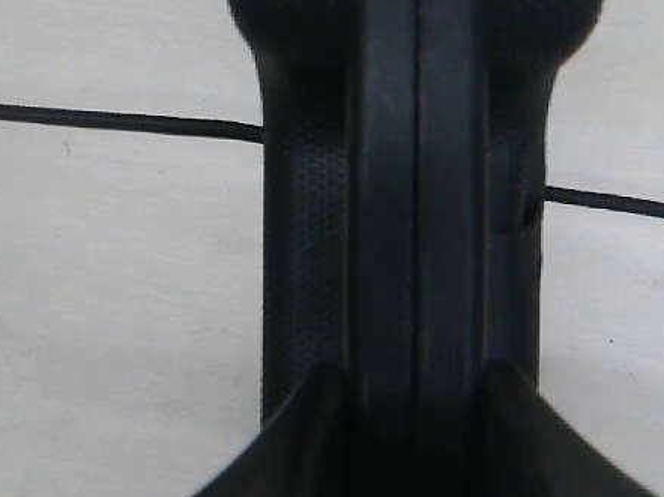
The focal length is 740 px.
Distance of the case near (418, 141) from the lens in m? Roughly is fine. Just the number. 0.11
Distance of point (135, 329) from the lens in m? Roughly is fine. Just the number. 0.33
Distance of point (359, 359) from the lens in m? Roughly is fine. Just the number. 0.11
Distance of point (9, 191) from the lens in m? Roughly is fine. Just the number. 0.34
